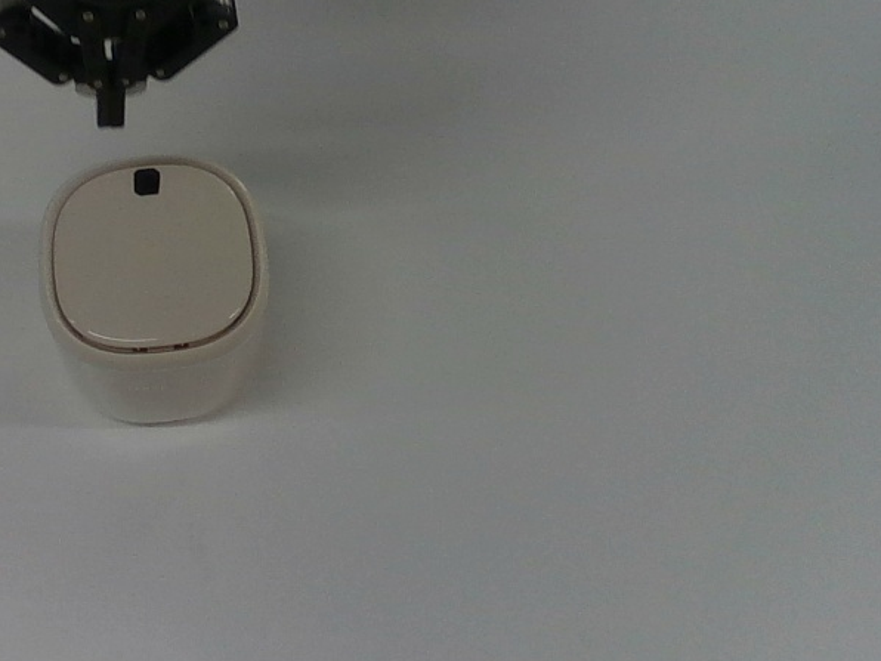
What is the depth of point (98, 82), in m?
0.686
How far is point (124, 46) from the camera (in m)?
0.659
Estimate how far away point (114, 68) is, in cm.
69.0
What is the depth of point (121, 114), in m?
0.716
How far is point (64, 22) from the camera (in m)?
0.647
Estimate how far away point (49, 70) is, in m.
0.675
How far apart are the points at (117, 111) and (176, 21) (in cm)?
6.4
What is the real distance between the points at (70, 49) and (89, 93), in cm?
2.9
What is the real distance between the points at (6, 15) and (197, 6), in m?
0.094
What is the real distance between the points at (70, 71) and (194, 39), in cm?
6.7
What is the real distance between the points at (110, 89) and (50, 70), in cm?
4.5
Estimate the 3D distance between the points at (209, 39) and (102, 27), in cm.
5.5
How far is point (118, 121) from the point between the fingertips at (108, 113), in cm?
1.4
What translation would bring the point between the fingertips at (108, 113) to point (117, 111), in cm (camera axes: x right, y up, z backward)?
0.7, -0.1, 1.9
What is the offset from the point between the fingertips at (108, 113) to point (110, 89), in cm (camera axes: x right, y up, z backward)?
0.3, 1.1, 2.1
